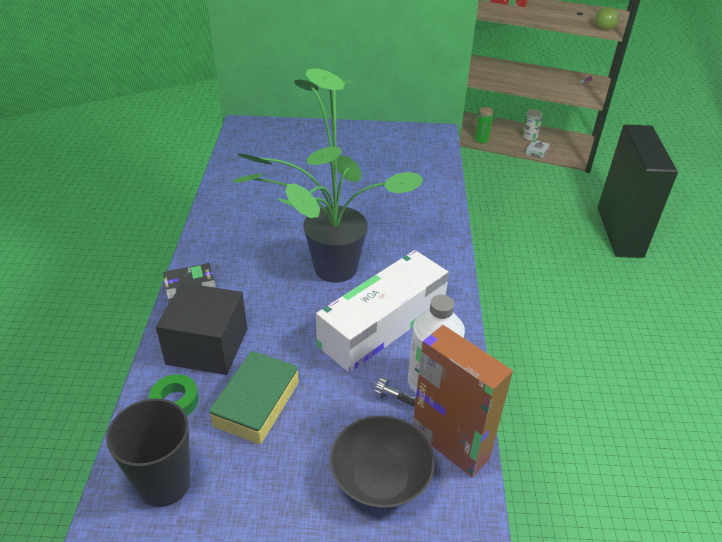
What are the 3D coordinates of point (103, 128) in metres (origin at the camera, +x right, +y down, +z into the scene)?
(-1.092, -0.602, 2.884)

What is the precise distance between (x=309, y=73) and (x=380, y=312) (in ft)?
1.105

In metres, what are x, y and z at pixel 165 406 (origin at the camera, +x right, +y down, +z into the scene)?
(-0.227, 0.158, 0.790)

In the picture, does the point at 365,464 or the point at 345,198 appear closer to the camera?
the point at 365,464

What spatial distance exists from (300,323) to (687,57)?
10.845 ft

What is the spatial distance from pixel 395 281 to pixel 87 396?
1.195m

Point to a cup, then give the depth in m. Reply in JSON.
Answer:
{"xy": [149, 442], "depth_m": 0.820}

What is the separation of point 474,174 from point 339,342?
1868 mm

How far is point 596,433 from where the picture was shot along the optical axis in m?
1.785

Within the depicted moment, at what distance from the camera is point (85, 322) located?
204.5cm

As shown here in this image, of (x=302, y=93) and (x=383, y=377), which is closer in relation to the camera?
(x=383, y=377)

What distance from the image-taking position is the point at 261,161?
0.983 meters

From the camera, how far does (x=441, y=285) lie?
1029 mm

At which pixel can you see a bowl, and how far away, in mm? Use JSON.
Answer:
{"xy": [382, 461], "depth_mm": 852}

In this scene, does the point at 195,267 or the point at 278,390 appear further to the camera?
the point at 195,267

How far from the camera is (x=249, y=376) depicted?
0.909m

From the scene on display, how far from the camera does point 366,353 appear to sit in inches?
38.06

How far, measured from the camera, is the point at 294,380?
92.4cm

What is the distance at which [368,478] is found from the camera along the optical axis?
0.834 m
